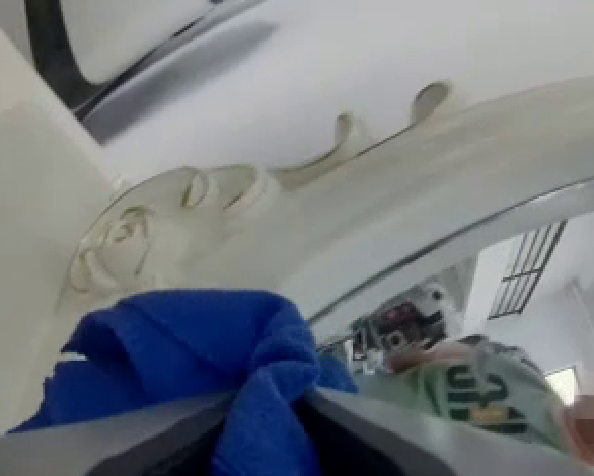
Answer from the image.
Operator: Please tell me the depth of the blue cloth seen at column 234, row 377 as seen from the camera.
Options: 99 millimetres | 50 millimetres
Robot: 99 millimetres
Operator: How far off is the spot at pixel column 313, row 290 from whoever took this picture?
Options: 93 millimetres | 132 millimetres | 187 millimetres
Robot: 132 millimetres
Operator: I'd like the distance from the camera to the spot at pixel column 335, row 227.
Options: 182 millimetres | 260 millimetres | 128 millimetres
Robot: 128 millimetres
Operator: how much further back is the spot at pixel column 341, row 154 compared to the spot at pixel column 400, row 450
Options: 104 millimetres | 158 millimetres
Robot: 104 millimetres
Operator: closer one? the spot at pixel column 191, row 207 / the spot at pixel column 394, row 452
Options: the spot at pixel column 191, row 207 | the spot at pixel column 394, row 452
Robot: the spot at pixel column 394, row 452
